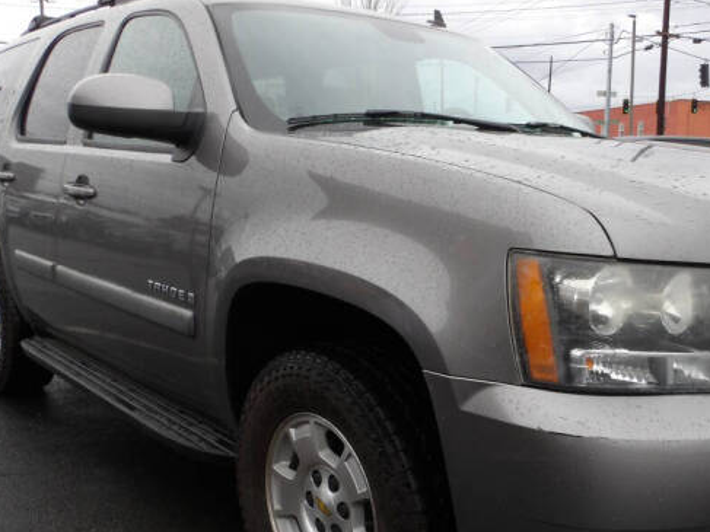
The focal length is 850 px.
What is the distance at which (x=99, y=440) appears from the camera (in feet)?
13.1

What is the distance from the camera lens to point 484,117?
10.0 feet

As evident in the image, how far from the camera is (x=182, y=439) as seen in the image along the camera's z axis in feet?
8.61

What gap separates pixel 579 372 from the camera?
162 cm

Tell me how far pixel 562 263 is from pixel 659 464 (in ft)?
1.39

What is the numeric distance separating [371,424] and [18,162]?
2607 millimetres

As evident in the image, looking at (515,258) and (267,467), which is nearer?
(515,258)

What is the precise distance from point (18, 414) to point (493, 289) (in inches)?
137

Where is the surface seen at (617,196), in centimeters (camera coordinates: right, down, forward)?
(56, -15, 177)

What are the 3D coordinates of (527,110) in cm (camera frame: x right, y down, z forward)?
(67, -61, 330)

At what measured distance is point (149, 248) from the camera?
274cm

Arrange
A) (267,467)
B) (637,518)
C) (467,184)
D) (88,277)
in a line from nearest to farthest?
(637,518) < (467,184) < (267,467) < (88,277)

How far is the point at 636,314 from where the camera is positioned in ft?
5.38

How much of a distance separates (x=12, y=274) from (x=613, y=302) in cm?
316

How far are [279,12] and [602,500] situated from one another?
2122 millimetres

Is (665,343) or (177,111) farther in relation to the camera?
(177,111)

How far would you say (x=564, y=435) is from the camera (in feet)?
5.07

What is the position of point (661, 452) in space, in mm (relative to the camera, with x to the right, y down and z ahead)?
(569, 347, 1529)

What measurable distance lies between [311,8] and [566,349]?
2.00m

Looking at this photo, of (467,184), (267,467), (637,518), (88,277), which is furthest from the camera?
(88,277)

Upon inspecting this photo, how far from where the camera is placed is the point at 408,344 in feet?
5.95

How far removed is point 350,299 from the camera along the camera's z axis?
193 centimetres
